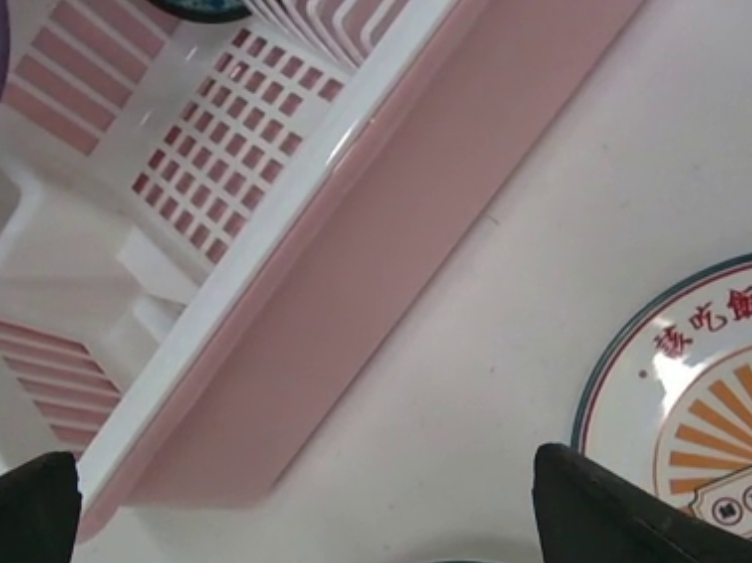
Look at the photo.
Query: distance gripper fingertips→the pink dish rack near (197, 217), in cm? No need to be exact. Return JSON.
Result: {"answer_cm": 37}
